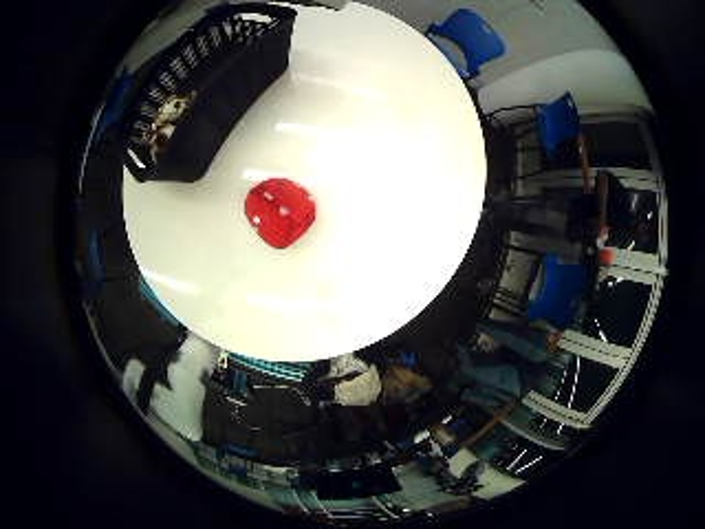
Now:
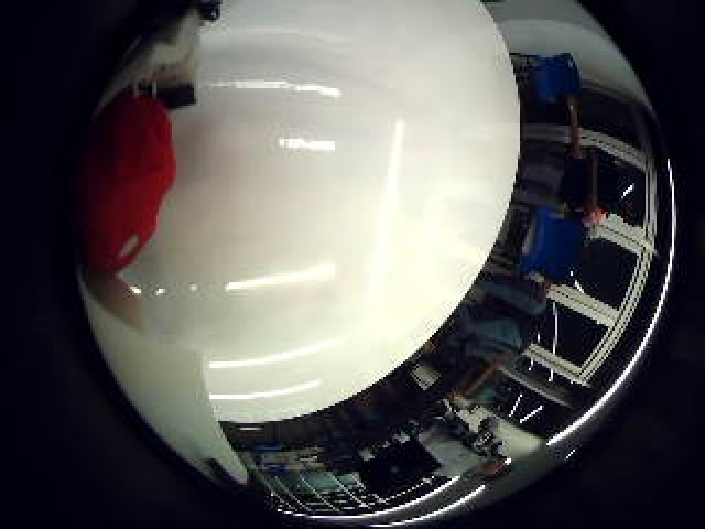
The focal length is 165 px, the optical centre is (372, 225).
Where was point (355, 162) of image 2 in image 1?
[347, 217]
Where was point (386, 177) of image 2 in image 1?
[358, 223]
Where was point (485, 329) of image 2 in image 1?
[485, 375]
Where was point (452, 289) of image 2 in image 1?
[408, 294]
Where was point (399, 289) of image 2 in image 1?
[364, 275]
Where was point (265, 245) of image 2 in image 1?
[314, 238]
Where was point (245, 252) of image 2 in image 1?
[308, 239]
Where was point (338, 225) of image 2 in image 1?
[339, 237]
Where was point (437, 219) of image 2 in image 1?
[386, 244]
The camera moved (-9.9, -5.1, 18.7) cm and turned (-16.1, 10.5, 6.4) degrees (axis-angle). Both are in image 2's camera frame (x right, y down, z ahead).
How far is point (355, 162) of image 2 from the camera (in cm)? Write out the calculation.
Match in image 1: (347, 217)
Lens distortion: small
Without the rotation = (347, 217) rotated by (16.1, -10.5, -6.4) degrees = (309, 172)
Parallax in x = 309 - 355 = -46 px
Pixels from centre = 309 - 372 = -63 px
Depth = (focal length * move right - pixels from centre * move ahead) / parallax = (165 * (-9.9) - (-63) * 18.7) / (-46) = (-1633.5 - (-1178.1)) / (-46) = -455.4 / (-46) = 9.9 cm
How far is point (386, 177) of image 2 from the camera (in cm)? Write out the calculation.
Match in image 1: (358, 223)
Lens distortion: small
Without the rotation = (358, 223) rotated by (16.1, -10.5, -6.4) degrees = (322, 178)
Parallax in x = 322 - 386 = -64 px
Pixels from centre = 322 - 372 = -50 px
Depth = (focal length * move right - pixels from centre * move ahead) / parallax = (165 * (-9.9) - (-50) * 18.7) / (-64) = (-1633.5 - (-935)) / (-64) = -698.5 / (-64) = 10.9 cm
